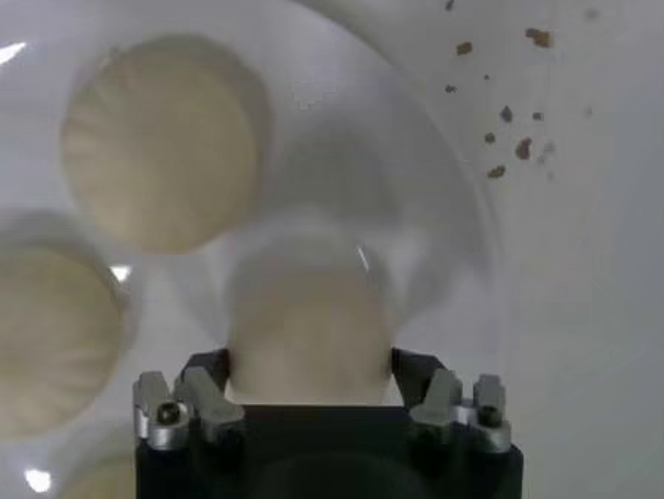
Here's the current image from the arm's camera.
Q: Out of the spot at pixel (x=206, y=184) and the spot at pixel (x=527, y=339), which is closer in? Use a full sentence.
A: In the comparison between the spot at pixel (x=206, y=184) and the spot at pixel (x=527, y=339), the closer to the camera is the spot at pixel (x=206, y=184).
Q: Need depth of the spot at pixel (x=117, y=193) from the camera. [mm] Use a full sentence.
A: The camera is separated from the spot at pixel (x=117, y=193) by 198 mm.
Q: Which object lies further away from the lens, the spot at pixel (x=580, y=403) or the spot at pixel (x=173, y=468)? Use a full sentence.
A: In this photo, of the spot at pixel (x=580, y=403) and the spot at pixel (x=173, y=468), the more distant one is the spot at pixel (x=580, y=403).
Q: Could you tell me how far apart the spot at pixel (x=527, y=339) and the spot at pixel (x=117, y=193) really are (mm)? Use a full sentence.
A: The straight-line distance between the spot at pixel (x=527, y=339) and the spot at pixel (x=117, y=193) is 218 mm.
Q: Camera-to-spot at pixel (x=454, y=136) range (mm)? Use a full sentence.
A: The camera is separated from the spot at pixel (x=454, y=136) by 239 mm.
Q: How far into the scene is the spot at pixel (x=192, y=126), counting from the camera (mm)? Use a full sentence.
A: The camera sees the spot at pixel (x=192, y=126) at a depth of 201 mm.
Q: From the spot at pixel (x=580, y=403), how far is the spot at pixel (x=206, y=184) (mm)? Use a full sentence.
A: The distance of the spot at pixel (x=580, y=403) from the spot at pixel (x=206, y=184) is about 235 mm.
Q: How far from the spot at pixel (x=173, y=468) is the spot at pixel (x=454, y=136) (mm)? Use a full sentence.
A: The estimated distance from the spot at pixel (x=173, y=468) to the spot at pixel (x=454, y=136) is 188 mm.
